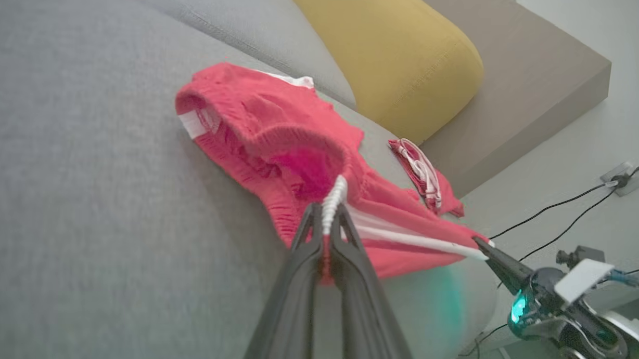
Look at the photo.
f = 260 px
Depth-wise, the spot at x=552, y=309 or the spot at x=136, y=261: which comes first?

The spot at x=136, y=261 sits closer.

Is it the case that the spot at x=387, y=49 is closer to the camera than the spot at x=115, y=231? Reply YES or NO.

NO

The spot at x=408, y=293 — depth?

Roughly 264 mm.

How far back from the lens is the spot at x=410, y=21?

It's 791 mm away.

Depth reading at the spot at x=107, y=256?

The spot at x=107, y=256 sits about 124 mm away.

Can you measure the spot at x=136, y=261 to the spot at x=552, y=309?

~363 mm

